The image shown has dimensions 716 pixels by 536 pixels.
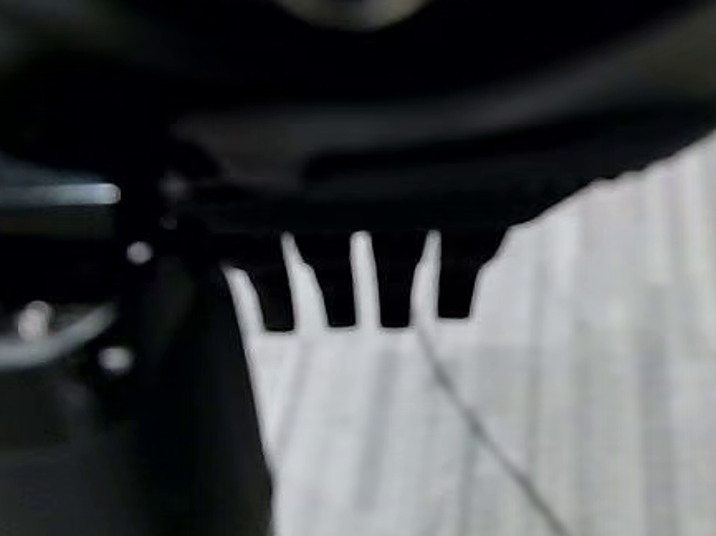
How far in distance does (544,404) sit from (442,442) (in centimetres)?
14.8

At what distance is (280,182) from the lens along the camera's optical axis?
0.221 feet

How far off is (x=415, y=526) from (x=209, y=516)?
1.886 ft

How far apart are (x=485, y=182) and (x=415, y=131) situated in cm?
1.5

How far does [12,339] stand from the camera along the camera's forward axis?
0.08 meters

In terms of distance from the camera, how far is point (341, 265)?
12.2 centimetres

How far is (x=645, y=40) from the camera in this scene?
50 millimetres

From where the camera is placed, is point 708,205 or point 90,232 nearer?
point 90,232

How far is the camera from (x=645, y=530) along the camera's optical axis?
1.762 ft

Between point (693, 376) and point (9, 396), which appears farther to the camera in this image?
point (693, 376)

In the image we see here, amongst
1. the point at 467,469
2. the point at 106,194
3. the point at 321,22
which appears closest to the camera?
the point at 321,22

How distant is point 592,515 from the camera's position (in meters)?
0.56

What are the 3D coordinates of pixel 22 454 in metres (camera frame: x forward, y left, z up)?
(0.071, 0.047, -0.026)

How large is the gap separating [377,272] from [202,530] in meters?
0.07

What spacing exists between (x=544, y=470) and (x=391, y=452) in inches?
7.80

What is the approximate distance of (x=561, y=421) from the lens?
0.62 m

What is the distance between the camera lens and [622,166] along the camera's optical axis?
0.07 metres

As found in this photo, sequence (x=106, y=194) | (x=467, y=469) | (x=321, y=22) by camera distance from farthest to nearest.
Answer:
(x=467, y=469)
(x=106, y=194)
(x=321, y=22)

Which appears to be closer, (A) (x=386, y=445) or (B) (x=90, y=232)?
(B) (x=90, y=232)

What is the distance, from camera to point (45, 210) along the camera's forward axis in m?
0.07

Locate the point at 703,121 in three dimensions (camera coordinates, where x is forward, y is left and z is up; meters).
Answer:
(0.062, -0.043, 0.018)

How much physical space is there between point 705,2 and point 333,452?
671 millimetres

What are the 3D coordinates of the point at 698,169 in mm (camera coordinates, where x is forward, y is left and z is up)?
(820, -565, 162)
